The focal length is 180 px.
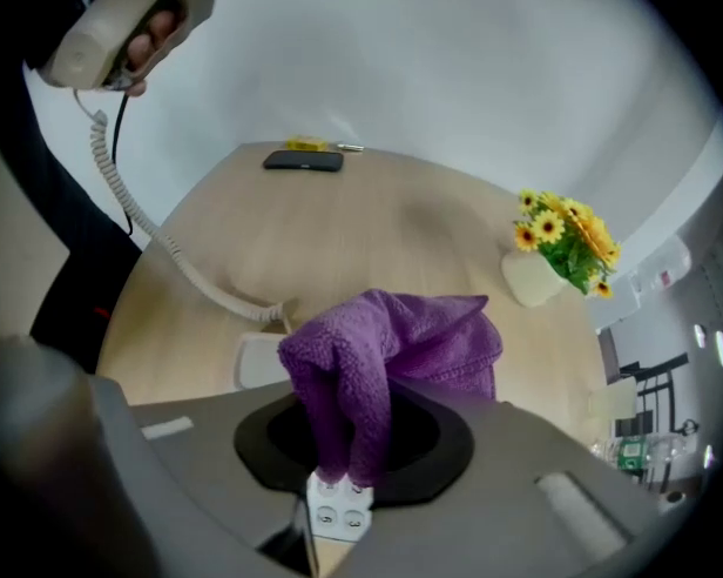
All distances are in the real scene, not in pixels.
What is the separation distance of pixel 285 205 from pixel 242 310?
18.6 centimetres

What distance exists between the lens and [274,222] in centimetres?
23.8

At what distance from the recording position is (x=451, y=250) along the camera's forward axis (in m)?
0.26

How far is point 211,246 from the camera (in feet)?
0.67

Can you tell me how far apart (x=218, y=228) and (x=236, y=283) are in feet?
0.38

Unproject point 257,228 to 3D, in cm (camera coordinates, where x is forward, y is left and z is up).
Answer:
(22.9, 15.1, 8.8)

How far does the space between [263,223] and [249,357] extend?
0.19 m

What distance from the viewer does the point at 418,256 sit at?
24.6 cm

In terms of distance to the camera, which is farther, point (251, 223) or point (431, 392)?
point (251, 223)

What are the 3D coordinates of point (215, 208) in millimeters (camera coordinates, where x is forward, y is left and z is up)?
(239, 253, 139)

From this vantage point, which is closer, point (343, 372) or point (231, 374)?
point (343, 372)

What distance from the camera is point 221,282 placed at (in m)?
0.18

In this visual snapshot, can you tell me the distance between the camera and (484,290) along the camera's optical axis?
0.776ft

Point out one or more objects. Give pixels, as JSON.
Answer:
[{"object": "purple cloth", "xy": [393, 342]}, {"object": "keys", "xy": [342, 515]}]

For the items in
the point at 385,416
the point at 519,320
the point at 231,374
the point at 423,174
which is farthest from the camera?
the point at 423,174

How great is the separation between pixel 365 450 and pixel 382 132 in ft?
1.98

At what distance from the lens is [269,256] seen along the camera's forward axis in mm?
209

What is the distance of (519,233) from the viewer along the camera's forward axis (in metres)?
0.18
